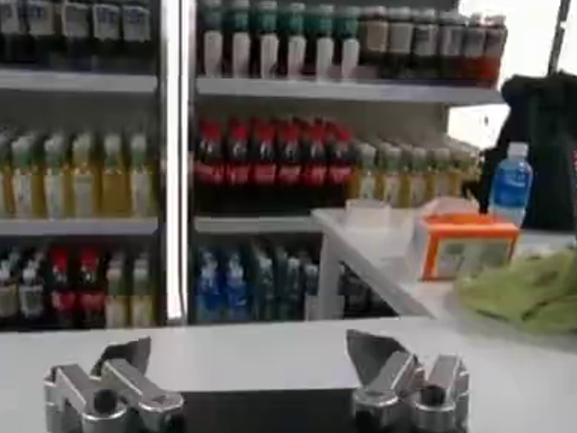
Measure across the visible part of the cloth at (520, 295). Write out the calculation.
True size ≈ 9.8 cm
Opposite edges: (515, 259), (525, 329)
Size in pixels = √((525 - 515)² + (329 - 259)²) = 71 px
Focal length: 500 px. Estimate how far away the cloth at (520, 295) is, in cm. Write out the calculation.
Depth = focal length · true size / size in pixels = 500 · 9.8 / 71 = 69.0 cm
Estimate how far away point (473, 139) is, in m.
1.705
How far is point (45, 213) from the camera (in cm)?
128.1
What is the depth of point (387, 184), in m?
1.399
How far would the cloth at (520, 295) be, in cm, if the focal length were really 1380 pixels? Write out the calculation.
Depth = focal length · true size / size in pixels = 1380 · 9.8 / 71 = 190.5 cm
